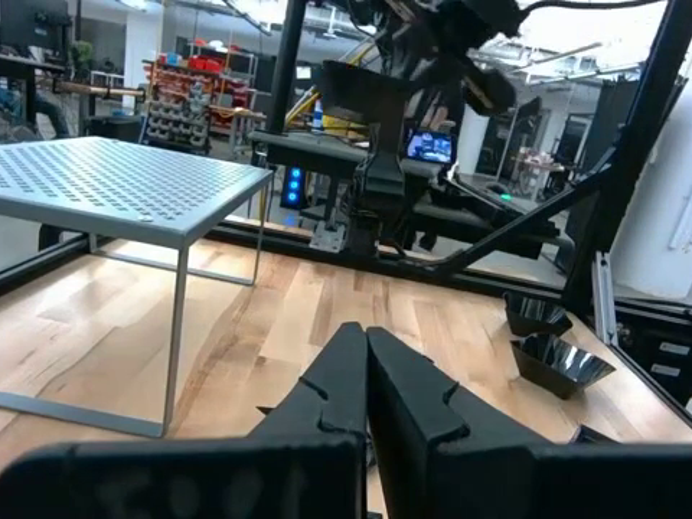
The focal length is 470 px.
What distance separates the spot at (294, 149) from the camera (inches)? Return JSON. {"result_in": 33.7}
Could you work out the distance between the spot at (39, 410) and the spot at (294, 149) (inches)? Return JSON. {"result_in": 25.3}
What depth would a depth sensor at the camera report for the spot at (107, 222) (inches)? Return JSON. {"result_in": 10.4}
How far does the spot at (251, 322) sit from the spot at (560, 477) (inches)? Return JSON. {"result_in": 17.4}
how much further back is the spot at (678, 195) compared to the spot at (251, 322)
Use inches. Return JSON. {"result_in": 98.1}
